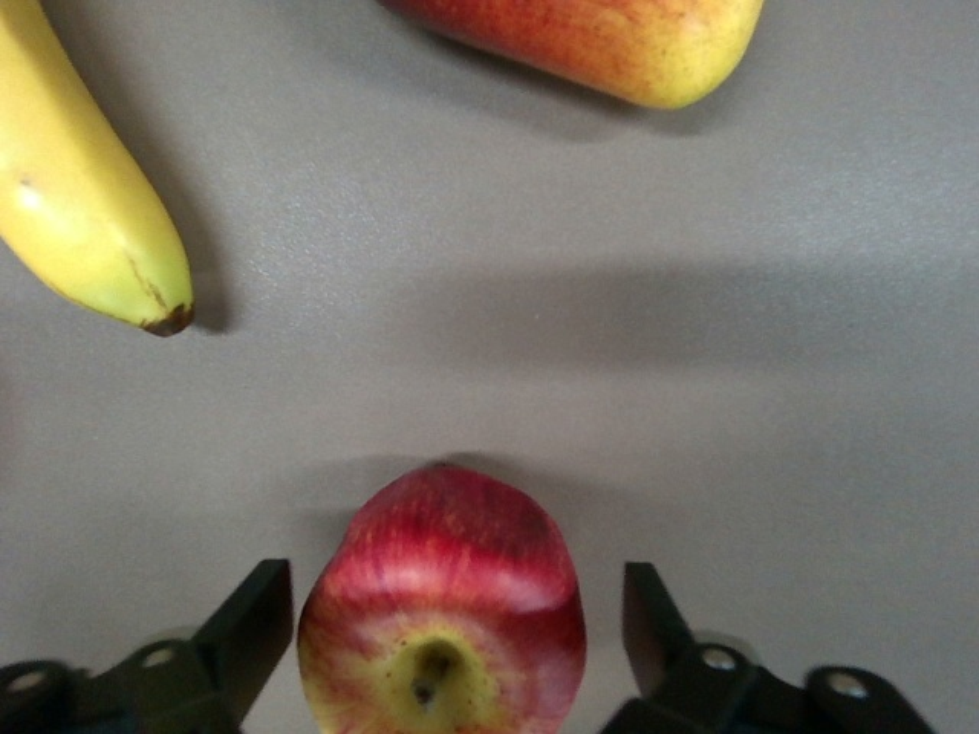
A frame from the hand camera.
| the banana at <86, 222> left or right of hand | Left |
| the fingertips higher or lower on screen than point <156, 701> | Higher |
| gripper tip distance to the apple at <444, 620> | 43 mm |
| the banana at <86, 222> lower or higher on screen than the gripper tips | Higher |
